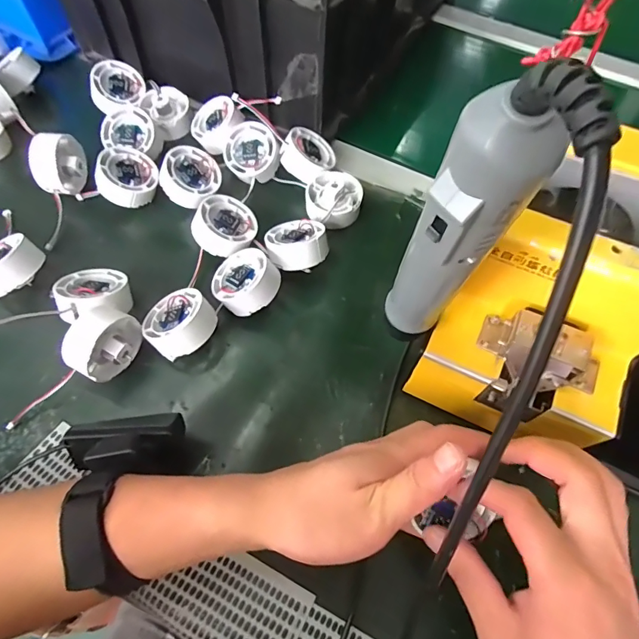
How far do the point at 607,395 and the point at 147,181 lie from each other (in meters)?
0.421

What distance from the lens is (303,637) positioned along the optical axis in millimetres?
262

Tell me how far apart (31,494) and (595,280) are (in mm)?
350

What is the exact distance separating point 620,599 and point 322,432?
19.4cm

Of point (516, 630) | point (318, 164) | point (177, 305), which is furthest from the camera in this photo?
point (318, 164)

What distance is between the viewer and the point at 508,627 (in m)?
0.205

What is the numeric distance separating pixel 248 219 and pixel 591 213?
339 millimetres

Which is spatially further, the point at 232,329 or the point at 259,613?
the point at 232,329

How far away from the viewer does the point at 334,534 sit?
209 millimetres

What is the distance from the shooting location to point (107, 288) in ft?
1.151

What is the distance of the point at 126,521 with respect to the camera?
0.741 feet

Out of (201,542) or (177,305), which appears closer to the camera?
(201,542)

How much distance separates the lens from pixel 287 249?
37.1 centimetres

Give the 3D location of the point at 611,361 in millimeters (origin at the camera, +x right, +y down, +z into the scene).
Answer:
(183, 26, 268)

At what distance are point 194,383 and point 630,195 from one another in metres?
0.335

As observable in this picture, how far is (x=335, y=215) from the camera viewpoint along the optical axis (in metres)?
0.409

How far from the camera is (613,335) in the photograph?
264 millimetres

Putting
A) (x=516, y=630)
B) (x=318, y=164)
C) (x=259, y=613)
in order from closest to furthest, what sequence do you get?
(x=516, y=630) → (x=259, y=613) → (x=318, y=164)

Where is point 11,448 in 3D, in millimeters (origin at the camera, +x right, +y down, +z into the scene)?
(-228, 95, 316)

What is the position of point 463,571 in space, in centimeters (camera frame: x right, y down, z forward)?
(7.8, 13.7, 22.9)

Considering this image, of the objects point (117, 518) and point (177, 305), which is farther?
point (177, 305)

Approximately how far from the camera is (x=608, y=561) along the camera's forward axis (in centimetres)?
19.7

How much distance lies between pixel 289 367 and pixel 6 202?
0.342m
